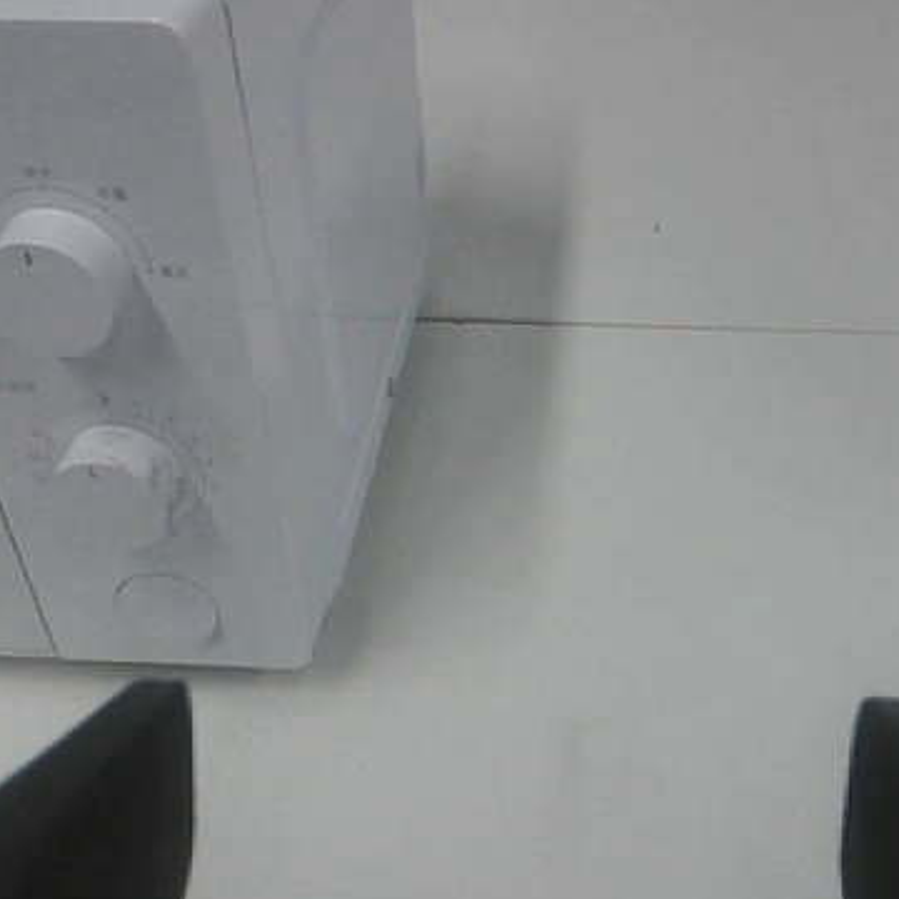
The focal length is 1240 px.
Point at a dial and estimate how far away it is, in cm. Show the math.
Pixel: (123, 483)
Opposite edges: (64, 454), (182, 514)
Size in pixels = √((182 - 64)² + (514 - 454)²) = 132 px
Physical size ≈ 3.8 cm
Distance from the camera = focal length × physical size / size in pixels = 1240 × 3.8 / 132 = 35.7 cm
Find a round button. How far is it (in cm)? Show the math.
Pixel: (163, 608)
Opposite edges: (118, 610), (218, 610)
Size in pixels = 218 - 118 = 100 px
Physical size ≈ 3.5 cm
Distance from the camera = focal length × physical size / size in pixels = 1240 × 3.5 / 100 = 43.4 cm
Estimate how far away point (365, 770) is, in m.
0.434
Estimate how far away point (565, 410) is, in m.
0.579
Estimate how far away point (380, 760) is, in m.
0.437
